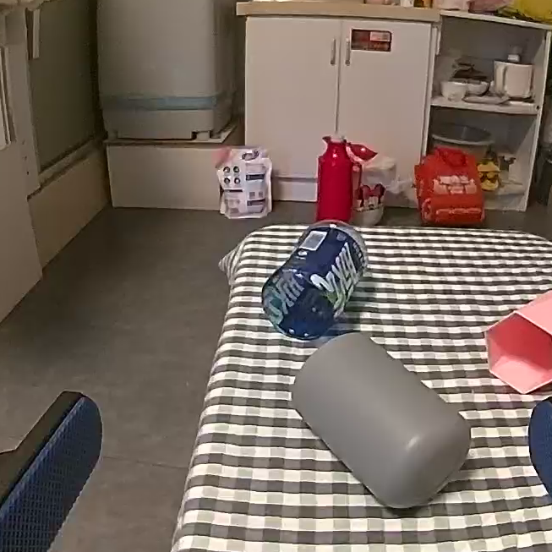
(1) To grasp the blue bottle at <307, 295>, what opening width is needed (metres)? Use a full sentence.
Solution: The real-world width of the blue bottle at <307, 295> is close to 0.061 metres.
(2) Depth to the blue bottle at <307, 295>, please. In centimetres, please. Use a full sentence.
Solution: The estimated depth of the blue bottle at <307, 295> from the camera is 42.3 centimetres.
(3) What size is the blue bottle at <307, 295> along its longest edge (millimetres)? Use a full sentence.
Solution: The overall length of the blue bottle at <307, 295> works out to 117 millimetres.
